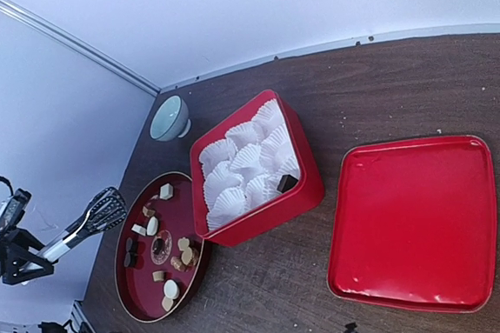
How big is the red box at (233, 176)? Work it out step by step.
True size ≈ 19.6 cm
Opposite edges: (193, 197), (307, 140)
Apparent size = √((307 − 193)² + (197 − 140)²) = 127 px
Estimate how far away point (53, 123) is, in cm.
71.8
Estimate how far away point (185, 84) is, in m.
0.789
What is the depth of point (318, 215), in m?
0.363
